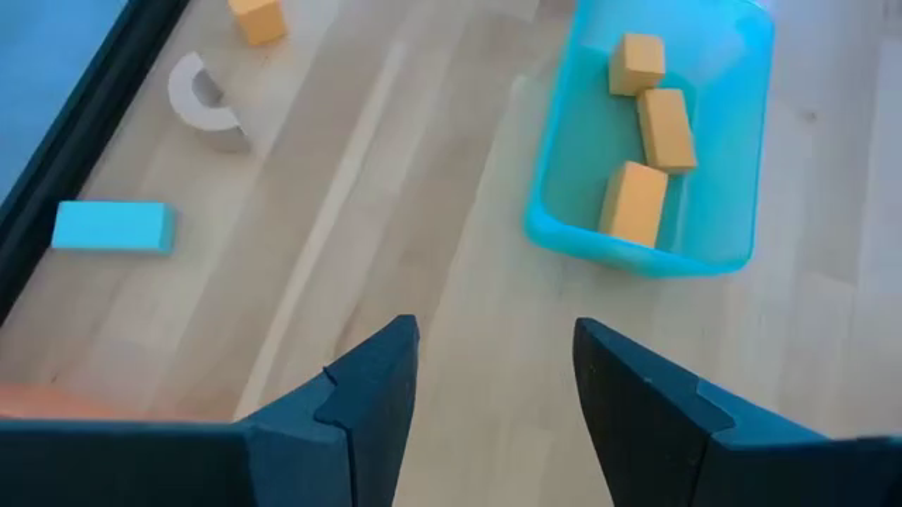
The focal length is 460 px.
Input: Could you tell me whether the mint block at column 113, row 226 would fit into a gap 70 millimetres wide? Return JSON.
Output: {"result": true}
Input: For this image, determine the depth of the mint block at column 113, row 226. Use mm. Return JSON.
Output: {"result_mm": 276}
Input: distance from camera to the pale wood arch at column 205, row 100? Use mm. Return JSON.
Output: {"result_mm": 299}
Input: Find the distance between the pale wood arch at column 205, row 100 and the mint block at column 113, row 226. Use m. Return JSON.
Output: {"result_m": 0.098}
